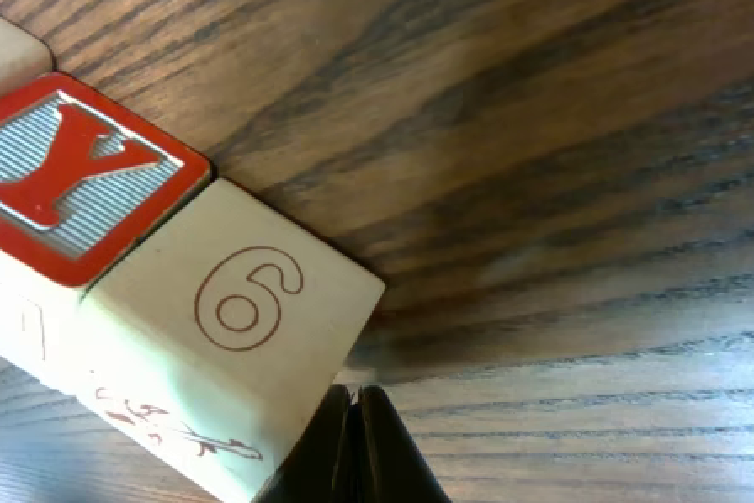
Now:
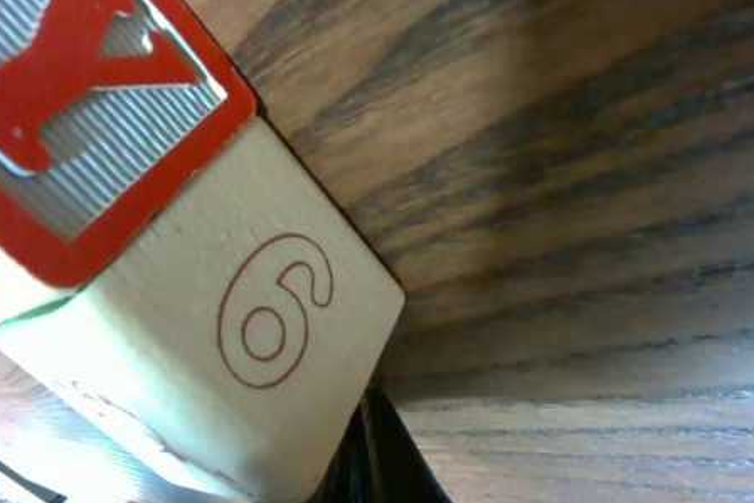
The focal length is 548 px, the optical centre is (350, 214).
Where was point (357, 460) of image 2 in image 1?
on the gripper
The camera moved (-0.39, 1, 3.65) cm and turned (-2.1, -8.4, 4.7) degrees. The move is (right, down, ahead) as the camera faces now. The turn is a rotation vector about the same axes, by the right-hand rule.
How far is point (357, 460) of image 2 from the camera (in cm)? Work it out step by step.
In image 1: it moves with the camera, so can't triangulate
Depth ≈ 7.1 cm
